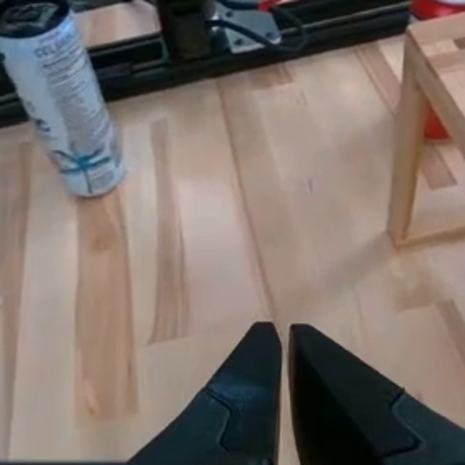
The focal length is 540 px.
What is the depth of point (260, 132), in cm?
48.7
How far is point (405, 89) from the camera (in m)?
0.293
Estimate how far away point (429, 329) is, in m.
0.355
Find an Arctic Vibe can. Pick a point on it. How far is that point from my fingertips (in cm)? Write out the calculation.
Where the fingertips would meet: pixel (292, 351), depth ~ 10.9 cm
Arctic Vibe can: pixel (39, 45), depth ~ 35.0 cm
Ahead = object depth - fingertip depth = 35.0 - 10.9 = 24.1 cm
Right of the fingertips ~ -14.1 cm
Down from the fingertips ~ -15.7 cm
Straight-line distance = sqrt(ahead**2 + right**2 + down**2) = sqrt(24.1**2 + (-14.1)**2 + (-15.7)**2) = 32.0 cm
